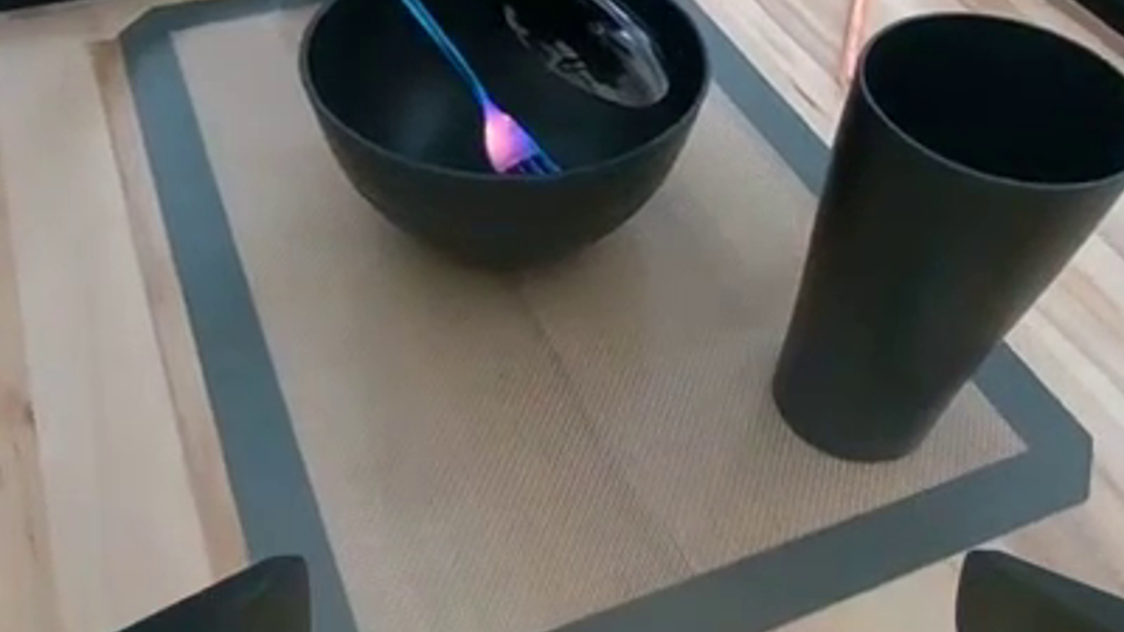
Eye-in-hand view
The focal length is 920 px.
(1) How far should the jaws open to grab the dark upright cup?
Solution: 7.0 centimetres
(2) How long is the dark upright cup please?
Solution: 14.0 centimetres
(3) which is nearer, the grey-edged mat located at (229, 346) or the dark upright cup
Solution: the dark upright cup
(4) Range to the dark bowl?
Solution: 30.7 centimetres
